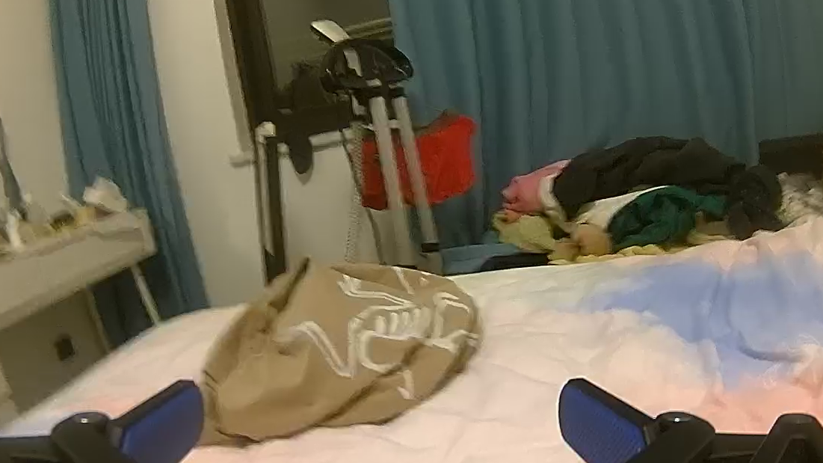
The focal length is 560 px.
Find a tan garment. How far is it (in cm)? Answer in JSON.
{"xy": [345, 343], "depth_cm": 46.0}
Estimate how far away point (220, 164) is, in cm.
212.4
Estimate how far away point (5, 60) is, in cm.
181.8
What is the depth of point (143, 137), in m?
2.09
